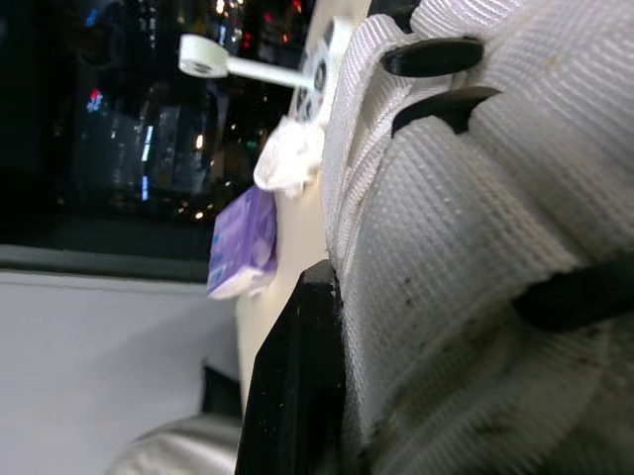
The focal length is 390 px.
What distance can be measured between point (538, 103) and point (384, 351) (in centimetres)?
3.9

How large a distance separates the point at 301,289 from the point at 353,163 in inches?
0.98

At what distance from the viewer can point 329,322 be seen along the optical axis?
0.064 metres

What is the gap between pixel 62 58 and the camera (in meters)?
0.823

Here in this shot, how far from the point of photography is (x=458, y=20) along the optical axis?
0.064m

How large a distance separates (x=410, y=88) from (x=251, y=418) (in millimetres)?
59

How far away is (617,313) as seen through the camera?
1.73 inches

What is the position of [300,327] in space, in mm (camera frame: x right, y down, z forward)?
(-3, 14, 64)

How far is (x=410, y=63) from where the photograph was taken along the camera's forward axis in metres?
0.061

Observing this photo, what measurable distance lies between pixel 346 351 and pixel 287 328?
0.012 meters

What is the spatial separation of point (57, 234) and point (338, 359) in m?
0.984

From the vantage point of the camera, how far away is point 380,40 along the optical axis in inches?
2.61

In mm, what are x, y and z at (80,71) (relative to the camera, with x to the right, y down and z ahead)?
(-513, -364, 837)

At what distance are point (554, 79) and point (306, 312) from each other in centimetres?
4.9

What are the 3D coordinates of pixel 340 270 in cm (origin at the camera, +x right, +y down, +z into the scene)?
(0.4, 0.6, 6.9)

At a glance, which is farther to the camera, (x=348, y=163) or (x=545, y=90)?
(x=348, y=163)

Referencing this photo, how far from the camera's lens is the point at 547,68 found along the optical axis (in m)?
0.051

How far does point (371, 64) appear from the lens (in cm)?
6.6

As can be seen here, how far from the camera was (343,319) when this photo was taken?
0.062 metres
